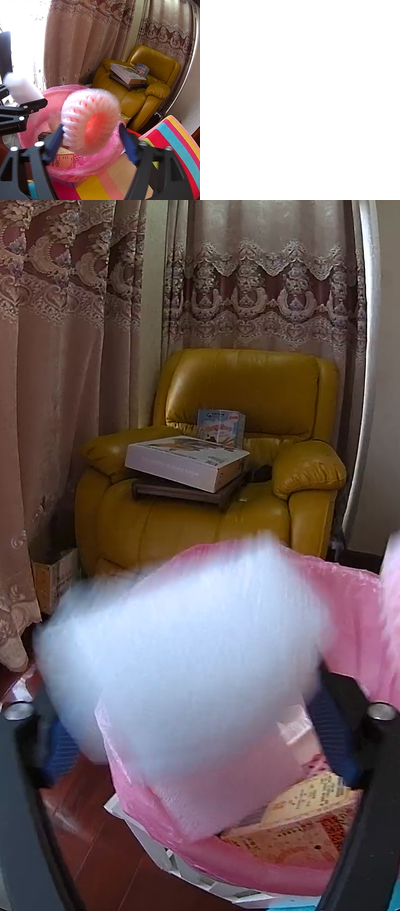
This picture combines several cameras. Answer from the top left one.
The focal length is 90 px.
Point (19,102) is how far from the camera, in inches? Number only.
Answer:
4.0
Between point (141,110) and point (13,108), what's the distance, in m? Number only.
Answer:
0.905
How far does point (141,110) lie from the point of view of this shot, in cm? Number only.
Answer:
82.9
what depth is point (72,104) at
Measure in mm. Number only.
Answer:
99
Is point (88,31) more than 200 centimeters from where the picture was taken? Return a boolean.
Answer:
False
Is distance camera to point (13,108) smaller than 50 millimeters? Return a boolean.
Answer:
False
